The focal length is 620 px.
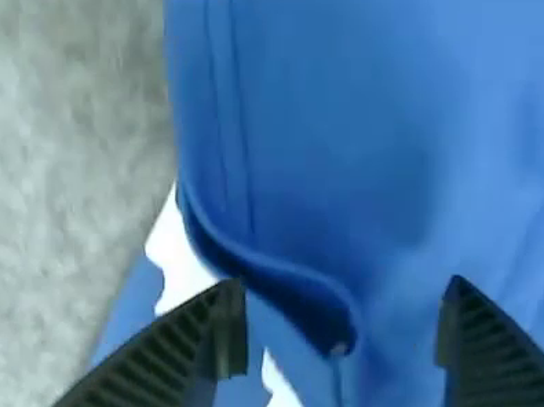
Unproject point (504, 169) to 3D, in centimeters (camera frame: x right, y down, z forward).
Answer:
(5.4, -0.8, 14.4)

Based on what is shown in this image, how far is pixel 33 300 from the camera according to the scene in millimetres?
179

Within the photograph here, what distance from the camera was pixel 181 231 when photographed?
0.534 feet

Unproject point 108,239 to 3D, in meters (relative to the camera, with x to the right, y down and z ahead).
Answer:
(-0.045, 0.010, 0.174)

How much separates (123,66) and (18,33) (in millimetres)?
29

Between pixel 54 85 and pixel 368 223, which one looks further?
pixel 54 85

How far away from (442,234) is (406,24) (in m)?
0.049

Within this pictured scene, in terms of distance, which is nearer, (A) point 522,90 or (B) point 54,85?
(A) point 522,90

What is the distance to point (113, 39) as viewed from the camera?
0.164 meters

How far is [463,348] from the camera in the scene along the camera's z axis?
0.339 ft

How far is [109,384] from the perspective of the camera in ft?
0.320

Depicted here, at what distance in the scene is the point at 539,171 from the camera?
0.144 metres

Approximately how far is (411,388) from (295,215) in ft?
0.164

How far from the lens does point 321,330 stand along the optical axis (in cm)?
14.2

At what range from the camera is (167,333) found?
0.112 meters

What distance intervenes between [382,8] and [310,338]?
0.077m

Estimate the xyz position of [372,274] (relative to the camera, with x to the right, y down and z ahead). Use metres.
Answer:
(0.024, 0.017, 0.147)

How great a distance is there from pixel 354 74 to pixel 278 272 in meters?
0.049

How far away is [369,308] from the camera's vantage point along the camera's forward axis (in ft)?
0.483

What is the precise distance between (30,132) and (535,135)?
12.9cm

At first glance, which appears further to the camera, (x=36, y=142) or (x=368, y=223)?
(x=36, y=142)
